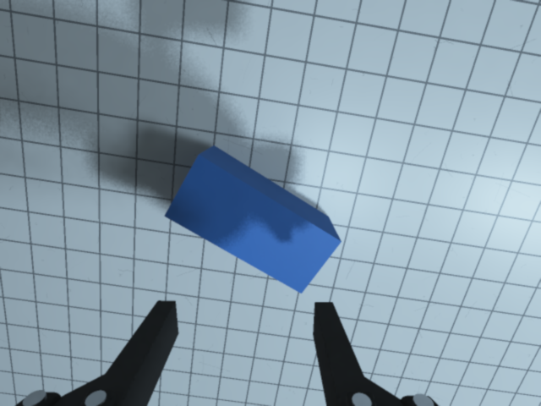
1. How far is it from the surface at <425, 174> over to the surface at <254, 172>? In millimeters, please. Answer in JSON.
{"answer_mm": 119}
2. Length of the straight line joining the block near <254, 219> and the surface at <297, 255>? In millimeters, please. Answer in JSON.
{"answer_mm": 34}
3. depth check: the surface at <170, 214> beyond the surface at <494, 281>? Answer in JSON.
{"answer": false}
